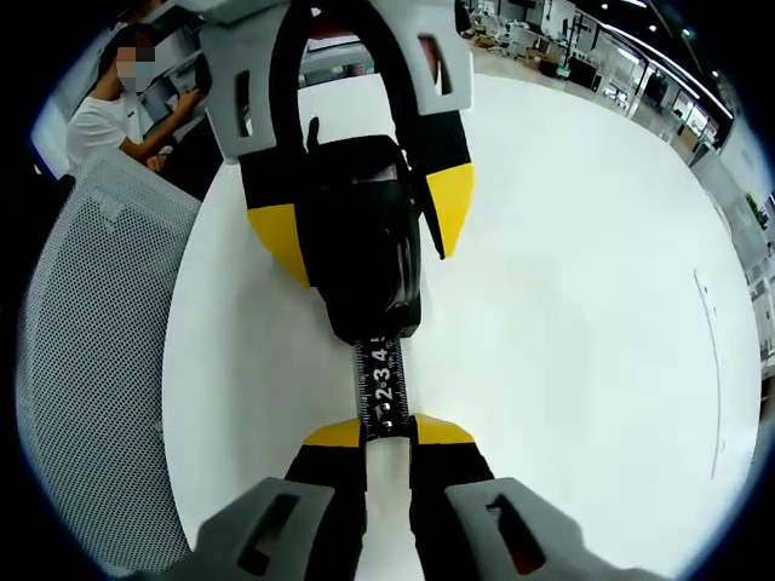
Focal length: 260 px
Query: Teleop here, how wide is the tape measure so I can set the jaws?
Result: Roughly 23 millimeters.
